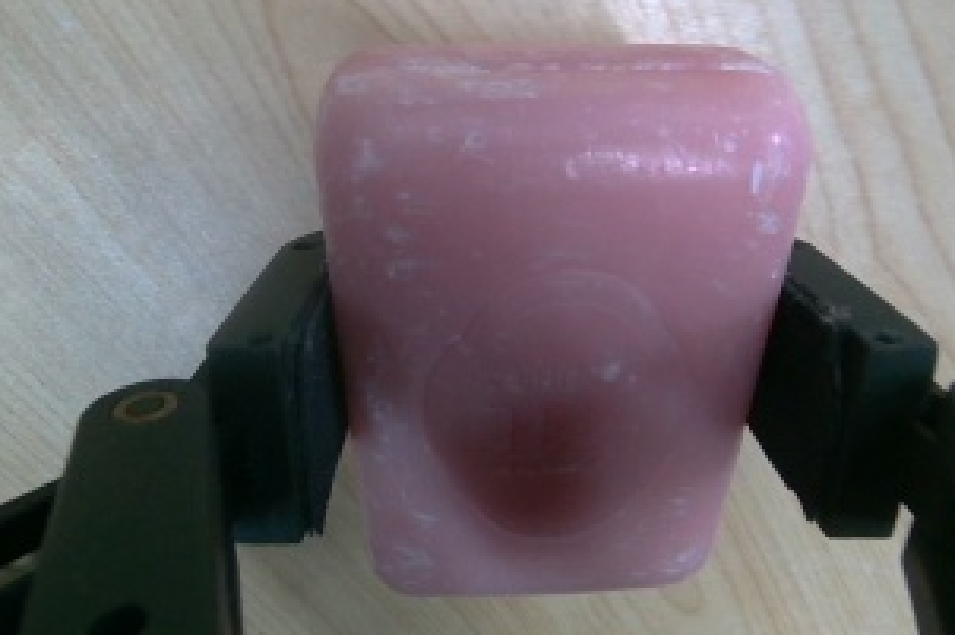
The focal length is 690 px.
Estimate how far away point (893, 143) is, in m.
0.116
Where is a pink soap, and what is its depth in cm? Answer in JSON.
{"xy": [564, 184], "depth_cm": 6.5}
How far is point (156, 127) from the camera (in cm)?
10.5
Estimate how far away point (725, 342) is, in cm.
7.6
